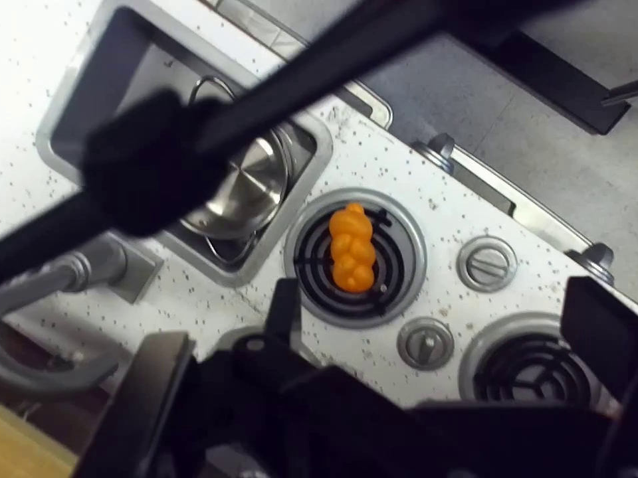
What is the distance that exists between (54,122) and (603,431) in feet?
1.73

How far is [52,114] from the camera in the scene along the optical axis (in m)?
0.49

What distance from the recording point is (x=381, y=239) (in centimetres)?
45.0

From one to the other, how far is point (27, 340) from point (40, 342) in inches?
0.62

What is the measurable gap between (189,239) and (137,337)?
0.12m

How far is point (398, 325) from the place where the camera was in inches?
18.27

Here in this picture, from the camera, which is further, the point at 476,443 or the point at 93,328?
the point at 93,328

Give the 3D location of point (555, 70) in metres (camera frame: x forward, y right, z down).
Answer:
(0.912, 0.455, -0.326)

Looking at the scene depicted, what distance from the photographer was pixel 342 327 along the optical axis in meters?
0.47

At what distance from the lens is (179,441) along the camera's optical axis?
9.6 cm

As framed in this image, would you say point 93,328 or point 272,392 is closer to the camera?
point 272,392

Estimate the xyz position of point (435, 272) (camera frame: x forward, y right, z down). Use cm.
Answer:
(45.4, 11.0, 3.2)

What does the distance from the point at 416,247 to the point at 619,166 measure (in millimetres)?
727

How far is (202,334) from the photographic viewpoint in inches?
19.79

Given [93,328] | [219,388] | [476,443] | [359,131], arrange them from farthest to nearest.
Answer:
[93,328]
[359,131]
[219,388]
[476,443]

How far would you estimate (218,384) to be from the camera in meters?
0.11

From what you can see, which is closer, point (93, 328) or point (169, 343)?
point (169, 343)

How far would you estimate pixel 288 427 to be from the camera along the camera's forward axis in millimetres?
96

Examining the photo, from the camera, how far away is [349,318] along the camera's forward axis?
46.3 cm

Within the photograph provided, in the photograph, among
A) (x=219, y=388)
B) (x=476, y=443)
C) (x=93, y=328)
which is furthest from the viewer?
(x=93, y=328)

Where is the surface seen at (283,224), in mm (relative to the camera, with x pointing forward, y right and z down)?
(470, -34, -14)

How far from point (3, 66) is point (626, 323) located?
1.850 ft

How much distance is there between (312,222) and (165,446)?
378 millimetres
